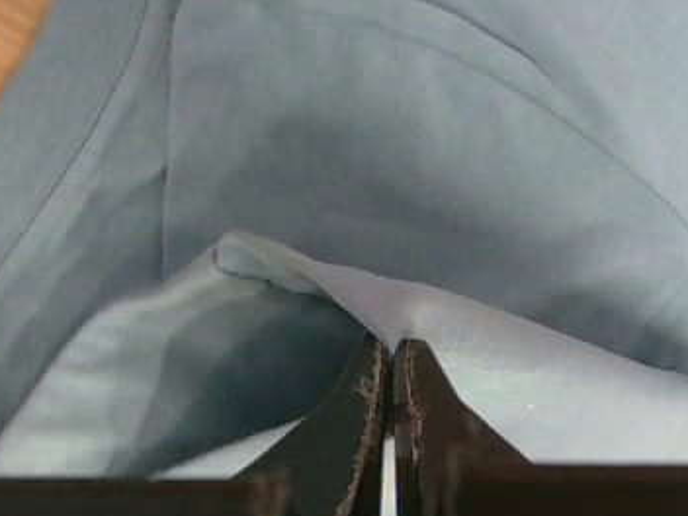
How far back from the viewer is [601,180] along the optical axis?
0.808 ft

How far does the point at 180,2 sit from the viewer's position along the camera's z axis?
191mm

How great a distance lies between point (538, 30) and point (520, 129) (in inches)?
1.17

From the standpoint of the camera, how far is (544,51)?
221 mm

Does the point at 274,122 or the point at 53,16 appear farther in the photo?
the point at 274,122

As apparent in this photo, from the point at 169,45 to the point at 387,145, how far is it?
0.066 m

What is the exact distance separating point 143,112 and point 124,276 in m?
0.047

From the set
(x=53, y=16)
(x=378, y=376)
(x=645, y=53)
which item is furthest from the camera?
(x=645, y=53)

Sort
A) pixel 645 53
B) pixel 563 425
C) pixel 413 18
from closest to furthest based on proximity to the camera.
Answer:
pixel 413 18 < pixel 645 53 < pixel 563 425

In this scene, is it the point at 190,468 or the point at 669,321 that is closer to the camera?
the point at 190,468

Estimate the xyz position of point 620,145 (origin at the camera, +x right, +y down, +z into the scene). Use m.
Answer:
(0.090, -0.037, 0.242)

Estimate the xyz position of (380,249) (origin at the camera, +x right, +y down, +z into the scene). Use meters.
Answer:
(0.011, -0.003, 0.236)

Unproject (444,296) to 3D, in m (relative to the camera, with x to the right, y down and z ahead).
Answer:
(0.029, 0.011, 0.218)

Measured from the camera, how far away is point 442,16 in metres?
0.208

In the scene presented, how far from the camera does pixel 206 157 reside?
0.691ft

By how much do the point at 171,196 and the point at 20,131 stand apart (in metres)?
0.040

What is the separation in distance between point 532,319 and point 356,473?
0.193 metres

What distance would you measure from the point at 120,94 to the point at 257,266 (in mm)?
56

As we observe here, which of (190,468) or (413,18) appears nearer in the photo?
(413,18)

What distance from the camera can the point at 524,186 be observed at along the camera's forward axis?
0.785ft

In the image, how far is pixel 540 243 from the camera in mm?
250

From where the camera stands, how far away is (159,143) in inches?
8.10

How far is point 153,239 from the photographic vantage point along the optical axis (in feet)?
0.711
